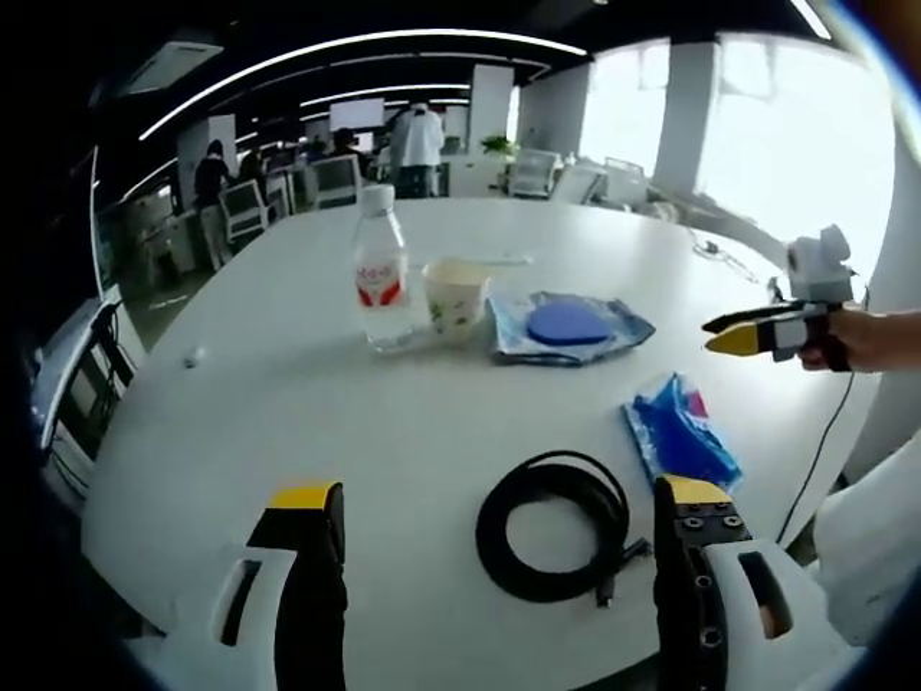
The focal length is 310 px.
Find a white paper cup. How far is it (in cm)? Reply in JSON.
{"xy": [455, 305], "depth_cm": 30.5}
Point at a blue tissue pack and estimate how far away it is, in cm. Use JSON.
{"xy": [677, 439], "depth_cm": 23.7}
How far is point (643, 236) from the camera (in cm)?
82.8
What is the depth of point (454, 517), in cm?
19.7
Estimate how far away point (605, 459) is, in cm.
24.1
